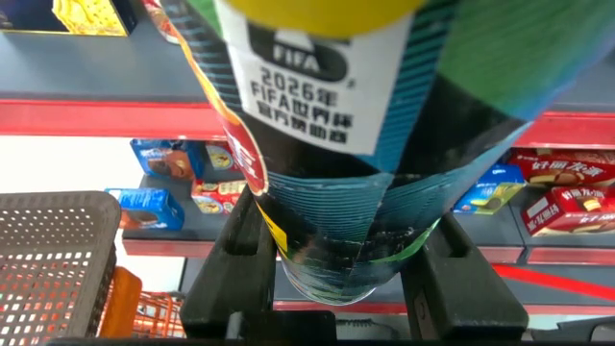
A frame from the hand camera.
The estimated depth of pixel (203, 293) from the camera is 71 millimeters.
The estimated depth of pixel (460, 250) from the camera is 82 millimeters.
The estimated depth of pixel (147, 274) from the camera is 955 millimeters.
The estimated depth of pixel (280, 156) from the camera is 51 millimeters.
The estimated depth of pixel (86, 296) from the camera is 261 millimeters.
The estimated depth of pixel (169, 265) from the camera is 968 millimeters.
